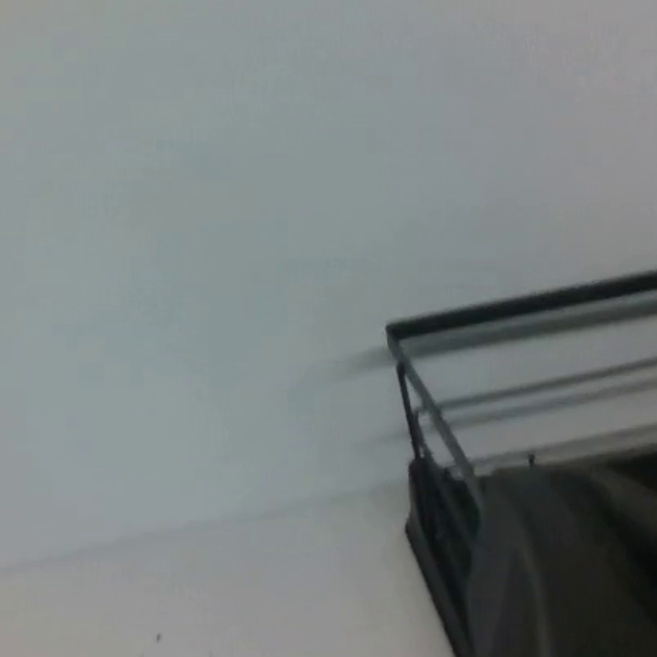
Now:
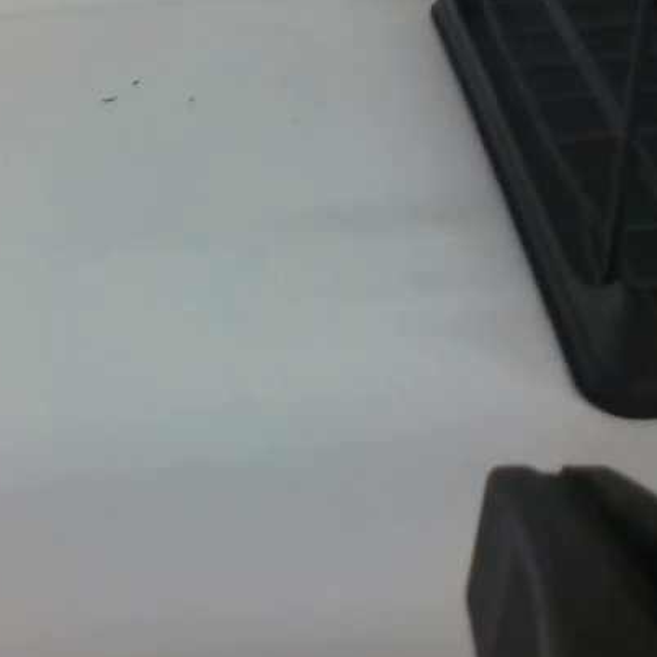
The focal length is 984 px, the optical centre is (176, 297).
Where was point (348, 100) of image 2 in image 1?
[347, 642]
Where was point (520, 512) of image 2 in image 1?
on the gripper
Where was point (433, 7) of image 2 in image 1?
[407, 527]
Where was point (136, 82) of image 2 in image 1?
[158, 634]
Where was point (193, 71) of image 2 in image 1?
[207, 616]
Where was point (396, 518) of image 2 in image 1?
out of view
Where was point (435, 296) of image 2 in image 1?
out of view
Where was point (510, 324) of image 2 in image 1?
out of view
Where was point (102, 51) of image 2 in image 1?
[125, 598]
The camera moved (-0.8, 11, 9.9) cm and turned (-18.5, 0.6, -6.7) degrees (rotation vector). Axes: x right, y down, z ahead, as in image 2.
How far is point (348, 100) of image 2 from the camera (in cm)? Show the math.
In image 1: (347, 642)
Lens distortion: small
Without the rotation = (347, 642) rotated by (18.5, -0.6, 6.7) degrees = (306, 327)
Shift in y = 327 - 100 = 227 px
Pixels from centre = 327 - 297 = 30 px
Depth = (focal length * move down - pixels from centre * move ahead) / shift = (984 * 11 - 30 * 9.9) / 227 = (10824 - 297) / 227 = 10527 / 227 = 46.4 cm
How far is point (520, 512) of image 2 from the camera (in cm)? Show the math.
In image 1: it moves with the camera, so can't triangulate
Depth by eye ≈ 9.8 cm
